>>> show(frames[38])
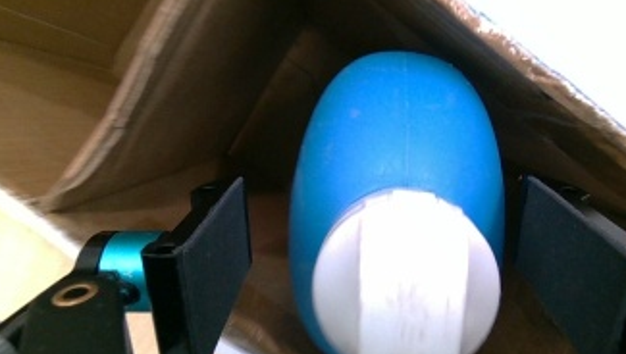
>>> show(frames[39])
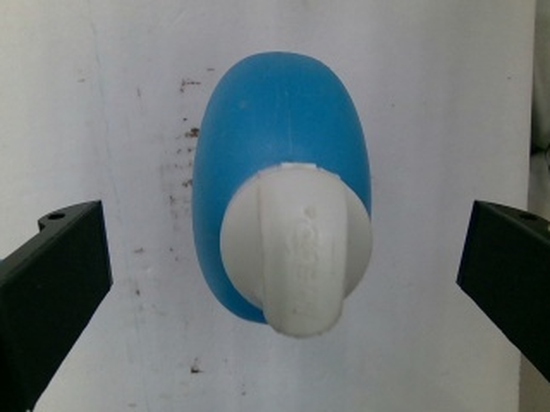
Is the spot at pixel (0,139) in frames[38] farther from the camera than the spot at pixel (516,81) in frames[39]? no
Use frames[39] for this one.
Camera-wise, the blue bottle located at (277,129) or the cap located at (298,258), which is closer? the cap
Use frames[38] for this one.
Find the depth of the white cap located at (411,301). approximately 66 millimeters
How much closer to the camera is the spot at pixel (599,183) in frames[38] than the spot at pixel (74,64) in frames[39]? 120 millimeters
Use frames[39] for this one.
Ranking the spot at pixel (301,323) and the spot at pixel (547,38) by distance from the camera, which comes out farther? the spot at pixel (547,38)
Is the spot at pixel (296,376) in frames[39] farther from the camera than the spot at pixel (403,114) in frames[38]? yes
